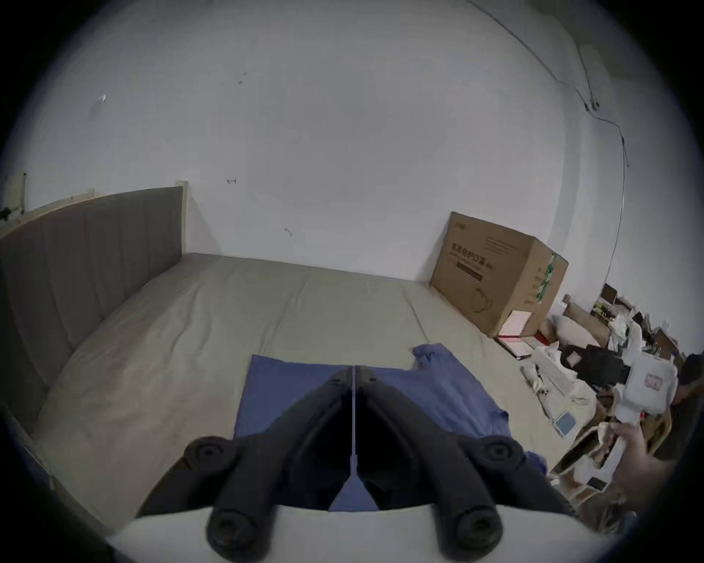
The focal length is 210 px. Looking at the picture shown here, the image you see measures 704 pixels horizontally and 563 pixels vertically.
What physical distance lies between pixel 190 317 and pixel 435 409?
70.3cm

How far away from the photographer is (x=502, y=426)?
0.357 meters

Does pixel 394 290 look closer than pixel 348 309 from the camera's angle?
No

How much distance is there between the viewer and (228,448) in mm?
45

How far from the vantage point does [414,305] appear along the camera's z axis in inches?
36.65

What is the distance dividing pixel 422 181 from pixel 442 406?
3.583ft

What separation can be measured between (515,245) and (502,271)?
139mm

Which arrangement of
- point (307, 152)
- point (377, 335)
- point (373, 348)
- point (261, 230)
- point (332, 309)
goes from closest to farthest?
point (373, 348)
point (377, 335)
point (332, 309)
point (307, 152)
point (261, 230)

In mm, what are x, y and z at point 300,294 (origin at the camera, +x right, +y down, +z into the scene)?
(-200, 46, 793)

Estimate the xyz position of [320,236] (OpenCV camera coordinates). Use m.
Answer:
(-0.168, -0.238, 1.064)

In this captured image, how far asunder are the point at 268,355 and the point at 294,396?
0.438ft

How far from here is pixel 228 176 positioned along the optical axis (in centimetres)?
82.5

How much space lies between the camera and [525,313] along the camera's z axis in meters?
0.803

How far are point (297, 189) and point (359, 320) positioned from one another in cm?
69.4

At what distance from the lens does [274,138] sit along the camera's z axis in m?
0.802

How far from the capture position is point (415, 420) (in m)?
0.063

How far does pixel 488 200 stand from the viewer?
1.160 meters

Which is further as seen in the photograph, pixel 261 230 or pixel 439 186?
pixel 439 186

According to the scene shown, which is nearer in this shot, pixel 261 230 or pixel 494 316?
pixel 494 316

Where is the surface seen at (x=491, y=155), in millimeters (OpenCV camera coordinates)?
(938, -852, 1027)

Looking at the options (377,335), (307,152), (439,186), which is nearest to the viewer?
(377,335)

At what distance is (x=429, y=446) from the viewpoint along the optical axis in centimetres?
4.8

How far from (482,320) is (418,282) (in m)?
0.506
